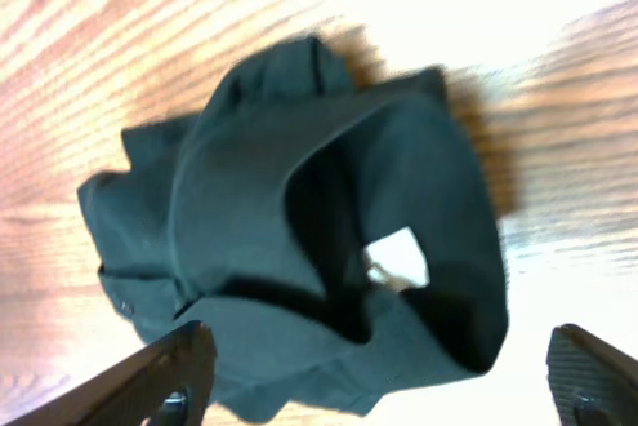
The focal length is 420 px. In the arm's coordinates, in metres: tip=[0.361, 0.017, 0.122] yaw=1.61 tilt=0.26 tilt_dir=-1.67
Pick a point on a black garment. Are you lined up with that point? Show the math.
Black garment: pixel (348, 342)
Going straight down, the gripper lands at: (438, 193)
Error right in the picture ≈ -0.030 m
Error up in the picture ≈ -0.059 m
Picture right, in the arm's axes = (cos(yaw), sin(yaw)) = (cos(1.61), sin(1.61)) = (-0.039, 0.999)
Picture up, in the arm's axes = (-sin(yaw), cos(yaw)) = (-0.999, -0.039)
Move = error right × picture right + error up × picture up = -0.030 × (-0.039, 0.999) + (-0.059) × (-0.999, -0.039) = (0.060, -0.028) m
Target = tip + move = (0.361, 0.017) + (0.060, -0.028) = (0.421, -0.011) m
Length of the move = √(0.060² + (-0.028)²) = 0.066 m
Lined up (within 0.02 m)? 0.066 ≥ 0.02, so no
